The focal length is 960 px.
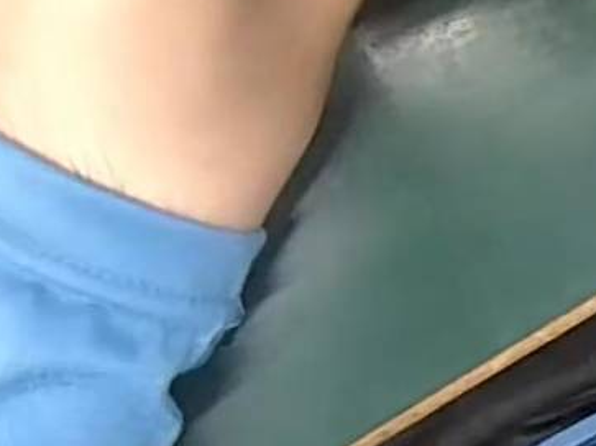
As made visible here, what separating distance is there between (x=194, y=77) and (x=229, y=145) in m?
0.01

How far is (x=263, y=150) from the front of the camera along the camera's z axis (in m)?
0.17

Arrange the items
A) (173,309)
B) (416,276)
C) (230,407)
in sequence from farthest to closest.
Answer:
(416,276) → (230,407) → (173,309)

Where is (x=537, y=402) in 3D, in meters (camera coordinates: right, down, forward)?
(0.098, 0.073, 0.392)

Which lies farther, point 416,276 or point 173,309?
point 416,276

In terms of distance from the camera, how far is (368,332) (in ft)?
1.03

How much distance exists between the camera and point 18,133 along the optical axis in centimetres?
16.4

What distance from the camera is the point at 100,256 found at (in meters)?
0.16

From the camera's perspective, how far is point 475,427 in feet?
1.28

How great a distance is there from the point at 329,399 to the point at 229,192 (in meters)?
0.15

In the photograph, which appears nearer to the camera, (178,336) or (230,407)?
(178,336)

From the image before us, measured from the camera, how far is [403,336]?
32.3 cm

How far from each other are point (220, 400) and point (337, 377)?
5.0 centimetres

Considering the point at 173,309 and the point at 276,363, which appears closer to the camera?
the point at 173,309

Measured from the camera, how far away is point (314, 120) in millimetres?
178

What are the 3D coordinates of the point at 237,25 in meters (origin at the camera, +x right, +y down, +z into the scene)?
(-0.010, -0.032, 0.155)

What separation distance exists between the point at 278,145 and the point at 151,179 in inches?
1.03

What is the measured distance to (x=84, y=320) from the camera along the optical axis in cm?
16.2

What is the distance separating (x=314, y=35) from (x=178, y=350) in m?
0.06

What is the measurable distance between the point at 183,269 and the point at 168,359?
16 mm

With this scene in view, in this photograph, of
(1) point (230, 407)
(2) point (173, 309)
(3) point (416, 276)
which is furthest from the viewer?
(3) point (416, 276)

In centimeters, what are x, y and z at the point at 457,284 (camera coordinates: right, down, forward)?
(5.5, 2.1, 33.4)

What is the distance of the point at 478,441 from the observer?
39.1 cm
